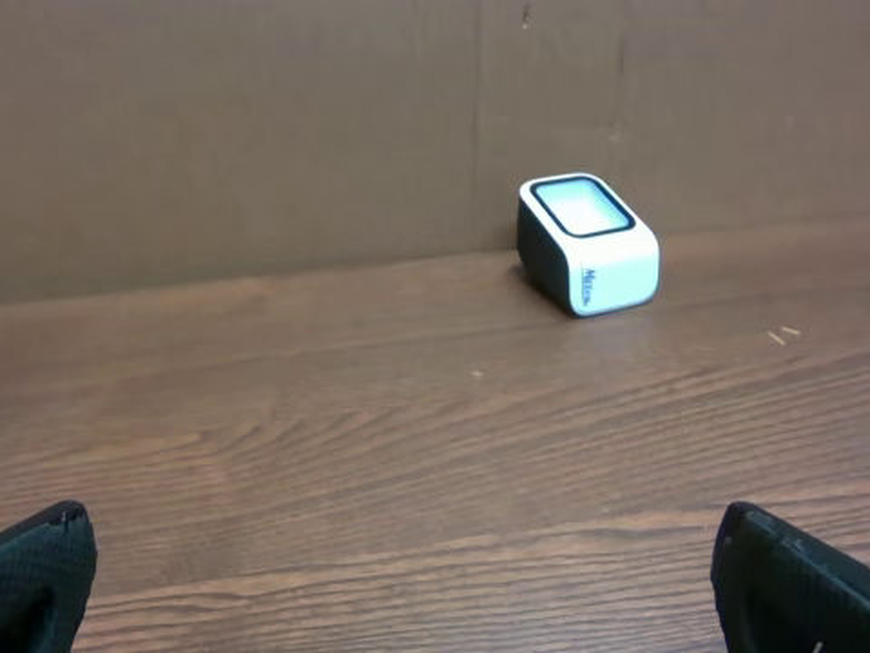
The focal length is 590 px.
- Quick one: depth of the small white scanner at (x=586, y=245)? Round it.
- around 0.48 metres
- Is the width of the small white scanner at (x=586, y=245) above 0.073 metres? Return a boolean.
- true
